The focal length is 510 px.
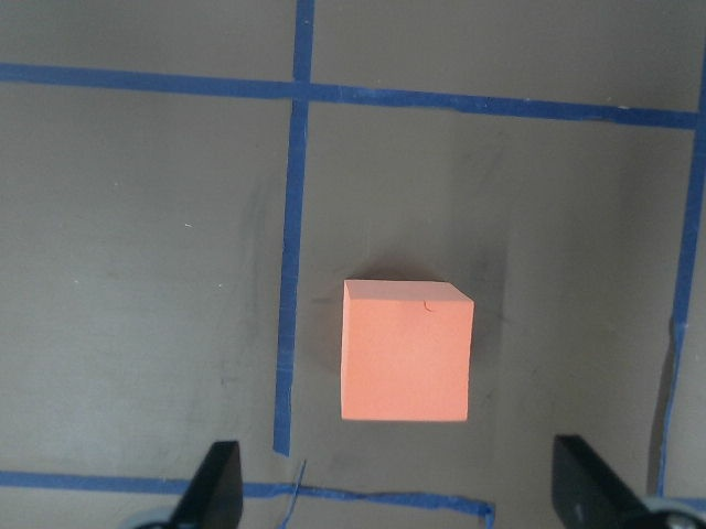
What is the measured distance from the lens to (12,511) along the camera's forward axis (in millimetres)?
310

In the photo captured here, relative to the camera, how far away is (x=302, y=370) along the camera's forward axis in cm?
30.6

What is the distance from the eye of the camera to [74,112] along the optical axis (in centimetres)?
28.2

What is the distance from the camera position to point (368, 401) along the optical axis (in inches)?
9.84

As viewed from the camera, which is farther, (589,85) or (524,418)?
(524,418)

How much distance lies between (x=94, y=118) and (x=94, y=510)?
0.23 m

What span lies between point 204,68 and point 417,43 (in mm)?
118

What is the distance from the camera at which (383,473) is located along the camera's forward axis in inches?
12.49

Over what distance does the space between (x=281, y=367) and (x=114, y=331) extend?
100mm

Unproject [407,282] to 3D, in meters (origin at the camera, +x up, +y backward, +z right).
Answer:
(-0.010, -0.295, 0.031)

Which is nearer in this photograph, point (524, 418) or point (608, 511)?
point (608, 511)

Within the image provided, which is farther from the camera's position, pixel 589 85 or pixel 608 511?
pixel 589 85

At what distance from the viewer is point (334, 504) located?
318mm

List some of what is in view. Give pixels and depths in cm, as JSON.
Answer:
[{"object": "orange block", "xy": [407, 351], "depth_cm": 24.8}]

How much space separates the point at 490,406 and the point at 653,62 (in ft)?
0.72

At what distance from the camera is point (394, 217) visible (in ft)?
0.97

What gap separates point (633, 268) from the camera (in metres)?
0.31

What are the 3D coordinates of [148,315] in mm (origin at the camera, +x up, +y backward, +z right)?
(-29, -298, -120)
